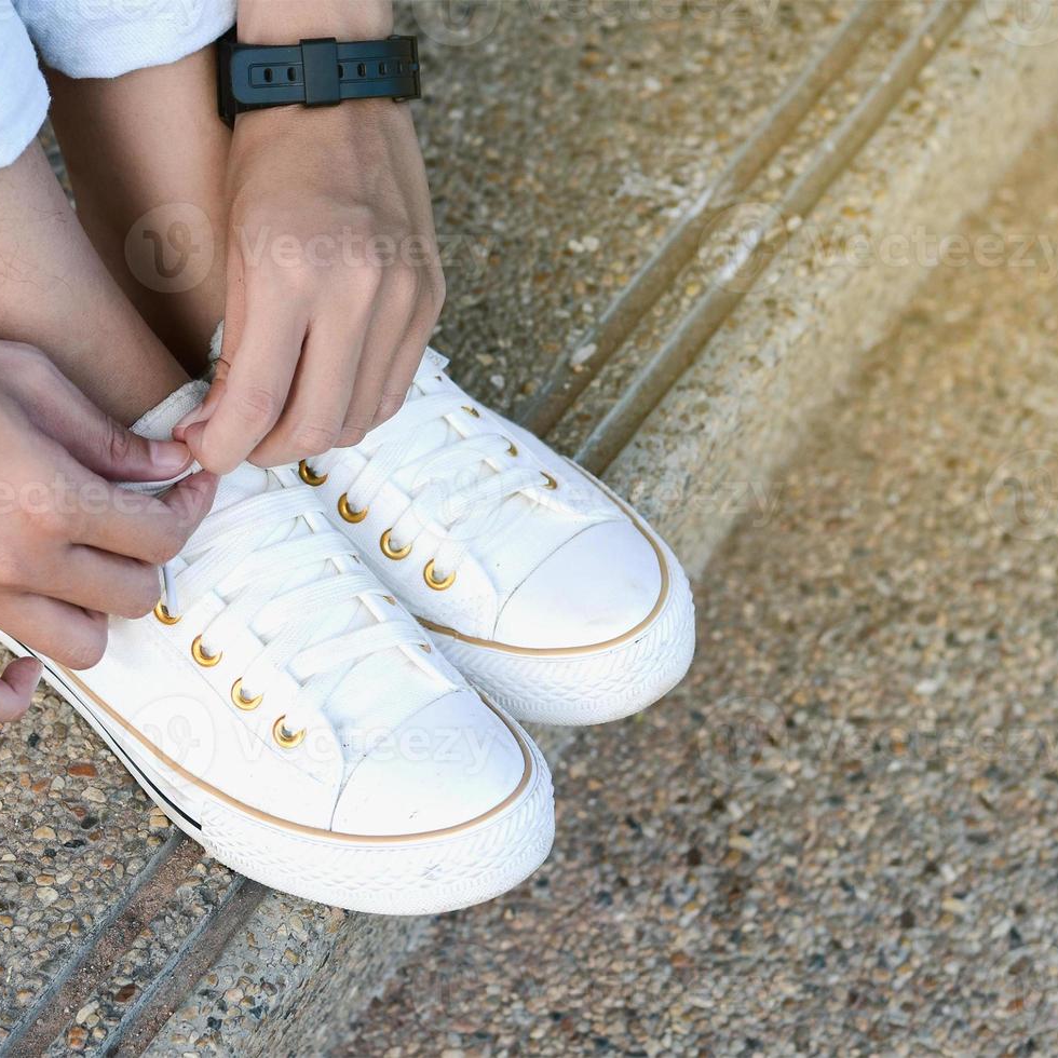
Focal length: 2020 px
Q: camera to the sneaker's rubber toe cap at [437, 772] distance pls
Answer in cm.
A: 64.6 cm.
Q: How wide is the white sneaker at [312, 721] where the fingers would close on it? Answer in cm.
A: 10.1 cm.
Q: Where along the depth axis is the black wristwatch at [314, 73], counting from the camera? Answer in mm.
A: 640 mm.
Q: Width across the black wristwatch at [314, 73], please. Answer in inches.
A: 0.8 in.
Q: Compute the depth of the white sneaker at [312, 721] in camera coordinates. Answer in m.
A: 0.648 m.
